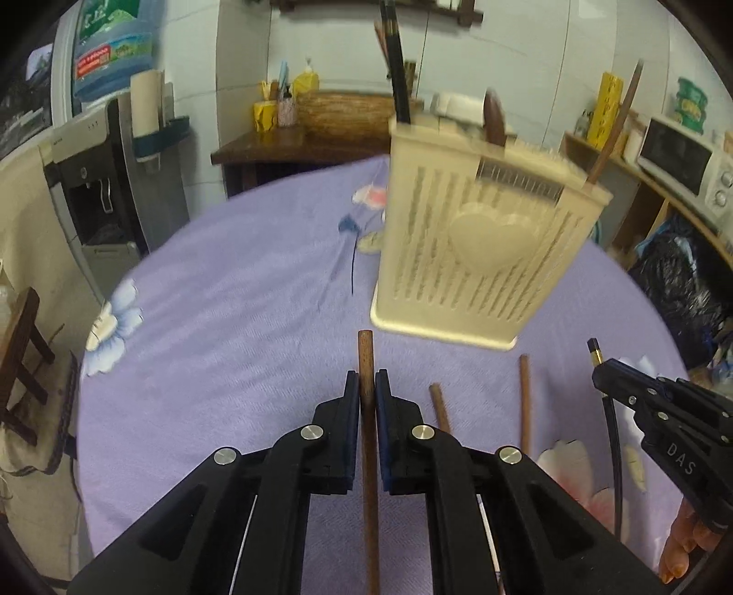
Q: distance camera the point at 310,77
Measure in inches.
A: about 29 in
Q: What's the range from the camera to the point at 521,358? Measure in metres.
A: about 0.21 m
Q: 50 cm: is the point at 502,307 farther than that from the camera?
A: no
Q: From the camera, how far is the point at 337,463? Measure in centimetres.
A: about 7 cm
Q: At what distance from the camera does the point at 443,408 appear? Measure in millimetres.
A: about 180 mm
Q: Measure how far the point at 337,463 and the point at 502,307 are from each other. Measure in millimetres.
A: about 176 mm
